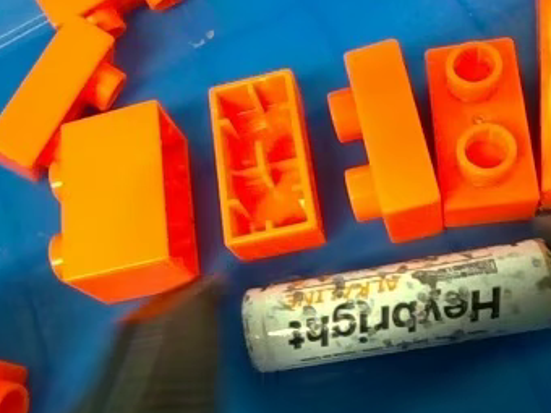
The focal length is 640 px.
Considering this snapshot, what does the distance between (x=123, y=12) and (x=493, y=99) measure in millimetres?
79

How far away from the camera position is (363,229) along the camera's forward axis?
0.368ft

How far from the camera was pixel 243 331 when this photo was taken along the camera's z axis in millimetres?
110

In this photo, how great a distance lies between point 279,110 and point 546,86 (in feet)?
0.145

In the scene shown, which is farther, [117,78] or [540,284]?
[117,78]

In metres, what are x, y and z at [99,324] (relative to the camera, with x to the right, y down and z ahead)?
(-0.031, 0.021, 0.115)

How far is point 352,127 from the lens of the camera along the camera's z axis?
4.23 inches

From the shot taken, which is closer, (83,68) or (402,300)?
(402,300)

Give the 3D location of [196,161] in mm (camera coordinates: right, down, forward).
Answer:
(-15, -8, 123)

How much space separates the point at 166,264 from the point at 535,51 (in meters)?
0.077

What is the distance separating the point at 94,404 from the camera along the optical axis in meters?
0.073

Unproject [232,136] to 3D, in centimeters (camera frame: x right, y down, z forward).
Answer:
(-0.7, -1.2, 11.2)

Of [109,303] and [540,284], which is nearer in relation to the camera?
[540,284]

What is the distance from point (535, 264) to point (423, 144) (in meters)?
0.025

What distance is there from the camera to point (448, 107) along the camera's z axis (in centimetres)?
10.4

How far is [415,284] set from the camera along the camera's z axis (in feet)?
0.314

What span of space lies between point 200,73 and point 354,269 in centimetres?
5.2

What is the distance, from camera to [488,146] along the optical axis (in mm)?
100

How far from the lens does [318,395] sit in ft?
0.338

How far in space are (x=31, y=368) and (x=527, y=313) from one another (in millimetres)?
86

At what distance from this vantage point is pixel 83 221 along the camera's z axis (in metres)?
0.107
